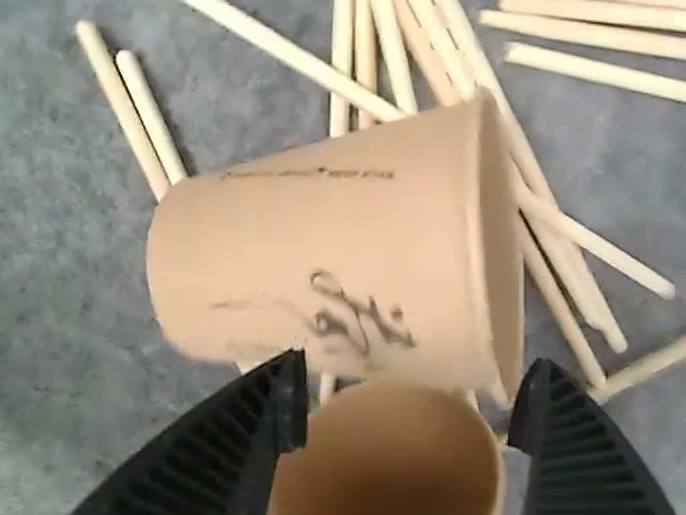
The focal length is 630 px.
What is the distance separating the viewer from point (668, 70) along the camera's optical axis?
20.0 cm

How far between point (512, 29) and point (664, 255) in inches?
4.00

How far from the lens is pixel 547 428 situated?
10.6cm

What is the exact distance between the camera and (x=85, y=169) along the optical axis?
0.194 meters

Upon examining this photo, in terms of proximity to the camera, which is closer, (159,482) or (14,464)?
(159,482)

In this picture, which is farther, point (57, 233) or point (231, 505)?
point (57, 233)

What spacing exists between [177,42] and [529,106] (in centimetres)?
10.7

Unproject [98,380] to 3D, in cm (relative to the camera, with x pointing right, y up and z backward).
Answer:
(-8.7, -4.4, -22.5)

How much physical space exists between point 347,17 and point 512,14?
4.9cm

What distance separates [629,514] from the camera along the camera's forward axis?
8.8 cm

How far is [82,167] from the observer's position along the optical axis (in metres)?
0.194

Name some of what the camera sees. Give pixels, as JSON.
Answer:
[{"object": "printed cup", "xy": [326, 265]}, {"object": "open-mouthed cup", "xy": [387, 483]}]

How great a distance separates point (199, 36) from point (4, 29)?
5.3 cm

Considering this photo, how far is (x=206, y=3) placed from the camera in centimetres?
17.8

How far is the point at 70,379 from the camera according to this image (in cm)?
22.9

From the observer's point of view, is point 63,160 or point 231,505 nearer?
point 231,505

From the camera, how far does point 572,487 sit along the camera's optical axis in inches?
3.65

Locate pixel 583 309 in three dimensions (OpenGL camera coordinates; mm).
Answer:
(88, -19, -234)
